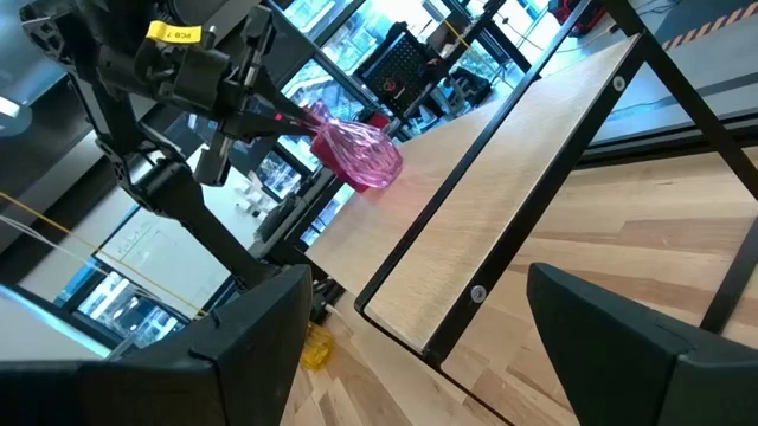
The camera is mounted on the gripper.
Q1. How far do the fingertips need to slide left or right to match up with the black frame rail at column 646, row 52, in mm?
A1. right by 135 millimeters

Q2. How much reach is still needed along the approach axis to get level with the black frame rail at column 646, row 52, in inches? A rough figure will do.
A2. about 5 inches

